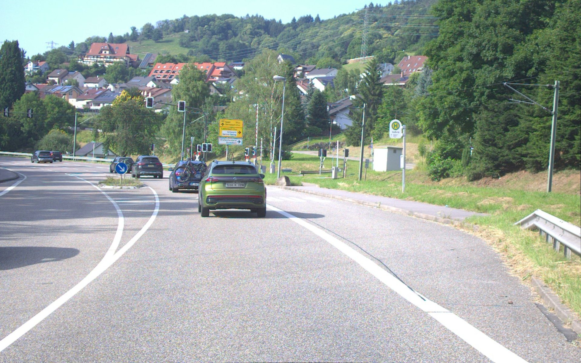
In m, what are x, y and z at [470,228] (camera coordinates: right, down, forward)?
(4.24, 1.17, 24.19)

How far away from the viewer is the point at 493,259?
55.0 feet

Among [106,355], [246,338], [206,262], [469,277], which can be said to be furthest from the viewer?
[206,262]

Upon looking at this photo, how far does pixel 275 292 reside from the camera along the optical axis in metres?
12.2

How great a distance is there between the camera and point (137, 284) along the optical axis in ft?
42.0

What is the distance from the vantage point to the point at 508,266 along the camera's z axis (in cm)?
1555

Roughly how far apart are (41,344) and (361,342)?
2.70m

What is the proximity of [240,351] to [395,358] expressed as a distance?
50.2 inches

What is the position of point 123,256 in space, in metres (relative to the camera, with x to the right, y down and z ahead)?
(-2.62, 1.24, 16.48)

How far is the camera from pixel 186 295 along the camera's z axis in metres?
11.8

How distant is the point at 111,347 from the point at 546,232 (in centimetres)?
1247

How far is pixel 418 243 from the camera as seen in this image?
19.5 metres

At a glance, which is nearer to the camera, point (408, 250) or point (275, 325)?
point (275, 325)

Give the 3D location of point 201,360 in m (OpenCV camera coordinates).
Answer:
(-0.68, 1.41, 8.09)

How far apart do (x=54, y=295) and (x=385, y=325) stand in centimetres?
412

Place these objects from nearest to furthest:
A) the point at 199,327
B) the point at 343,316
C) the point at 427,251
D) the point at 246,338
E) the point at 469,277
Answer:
the point at 246,338, the point at 199,327, the point at 343,316, the point at 469,277, the point at 427,251

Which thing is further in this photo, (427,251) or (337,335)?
(427,251)

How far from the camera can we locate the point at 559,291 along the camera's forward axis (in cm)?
1198

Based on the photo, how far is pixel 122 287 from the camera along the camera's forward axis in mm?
12460

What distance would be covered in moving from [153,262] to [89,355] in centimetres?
729

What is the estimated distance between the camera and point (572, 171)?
73516 millimetres

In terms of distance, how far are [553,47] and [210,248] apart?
212 ft
